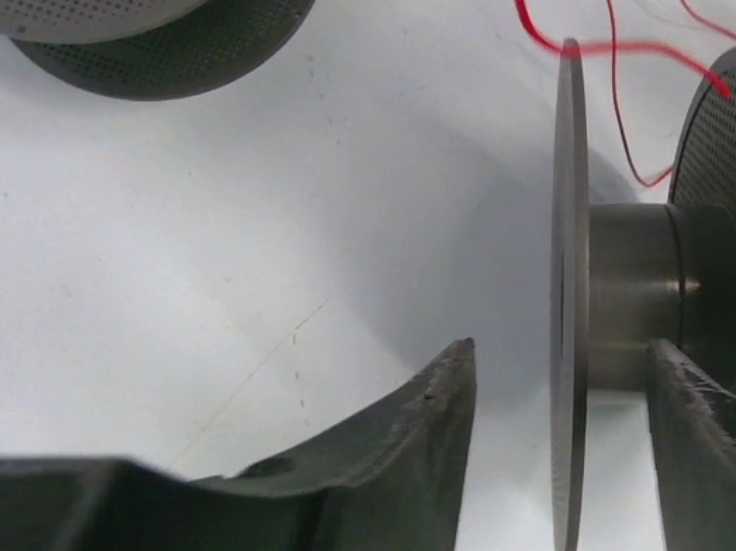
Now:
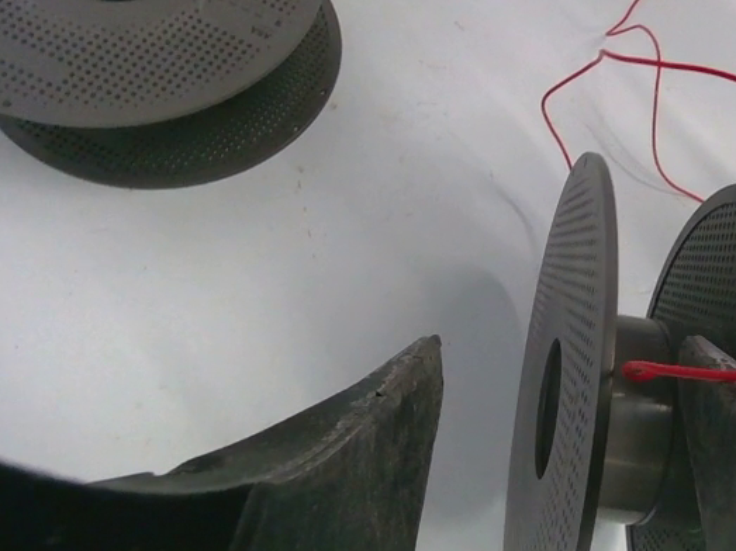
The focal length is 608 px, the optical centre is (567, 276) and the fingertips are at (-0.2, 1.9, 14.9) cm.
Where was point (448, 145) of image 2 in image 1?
[450, 9]
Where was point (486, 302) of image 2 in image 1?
[514, 177]
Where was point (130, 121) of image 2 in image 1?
[134, 30]
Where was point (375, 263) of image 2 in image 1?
[397, 142]
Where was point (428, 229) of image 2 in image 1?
[444, 100]
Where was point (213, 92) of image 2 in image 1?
out of view
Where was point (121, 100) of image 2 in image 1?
[121, 9]
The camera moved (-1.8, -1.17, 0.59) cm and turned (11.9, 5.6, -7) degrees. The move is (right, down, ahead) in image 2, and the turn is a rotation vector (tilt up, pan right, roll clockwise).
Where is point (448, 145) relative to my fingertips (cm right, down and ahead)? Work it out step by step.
In image 1: (450, 9)
Lens distortion: small
With the camera's turn undone = (450, 9) rotated by (-11.9, -5.6, 7) degrees = (422, 130)
Shift in x = 422 - 448 = -26 px
Pixels from centre = 422 - 567 = -145 px
Depth = (focal length * move right - pixels from centre * move ahead) / shift = (608 * (-1.8) - (-145) * 0.59) / (-26) = (-1094.4 - (-85.55)) / (-26) = -1008.85 / (-26) = 38.8 cm
Right of the camera = (x - centre x) * depth / focal length = (448 - 567) * 38.8 / 608 = -7.6 cm
Down from the camera = (y - centre y) * depth / focal length = (145 - 276) * 38.8 / 608 = -8.4 cm
Offset = (right, down, depth) - fingertips = (-7.6, -8.4, 38.8) - (-0.2, 1.9, 14.9) = (-7.4, -10.3, 23.9) cm
Between the fingers? no
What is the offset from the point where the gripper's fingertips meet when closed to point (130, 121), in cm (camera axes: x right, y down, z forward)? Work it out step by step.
In image 1: (134, 30)
Lens distortion: small
With the camera's turn undone = (134, 30) rotated by (-11.9, -5.6, 7) degrees = (100, 102)
Shift in x = 100 - 130 = -30 px
Pixels from centre = 100 - 567 = -467 px
Depth = (focal length * move right - pixels from centre * move ahead) / shift = (608 * (-1.8) - (-467) * 0.59) / (-30) = (-1094.4 - (-275.53)) / (-30) = -818.87 / (-30) = 27.3 cm
Right of the camera ~ -19.9 cm
Down from the camera ~ -7.1 cm
Offset = (right, down, depth) - fingertips = (-19.9, -7.1, 27.3) - (-0.2, 1.9, 14.9) = (-19.7, -9.0, 12.4) cm
Between the fingers? no
